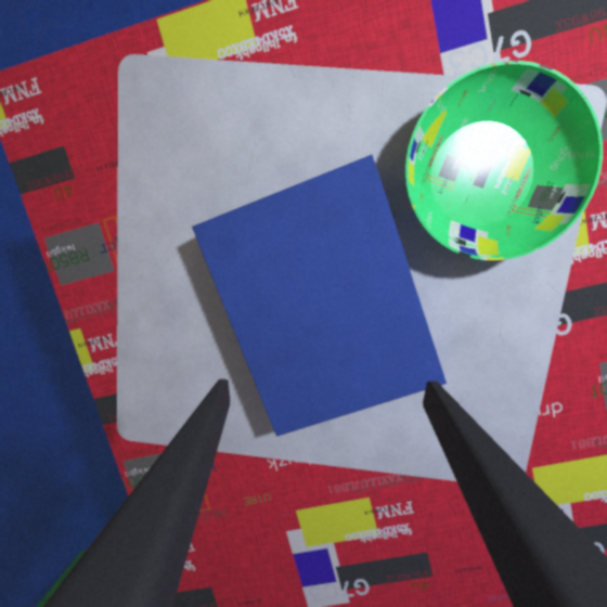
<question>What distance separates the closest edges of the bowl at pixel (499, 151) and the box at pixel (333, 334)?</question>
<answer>1.9cm.</answer>
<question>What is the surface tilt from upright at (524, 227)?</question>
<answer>49°.</answer>
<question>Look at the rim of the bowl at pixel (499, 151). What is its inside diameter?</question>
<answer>16.3cm.</answer>
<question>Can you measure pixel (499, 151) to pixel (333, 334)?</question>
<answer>24.4cm.</answer>
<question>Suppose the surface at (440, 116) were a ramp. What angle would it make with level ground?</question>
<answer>46°.</answer>
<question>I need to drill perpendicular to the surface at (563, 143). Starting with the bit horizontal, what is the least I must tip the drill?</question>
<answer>45°.</answer>
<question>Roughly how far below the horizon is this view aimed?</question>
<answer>81°.</answer>
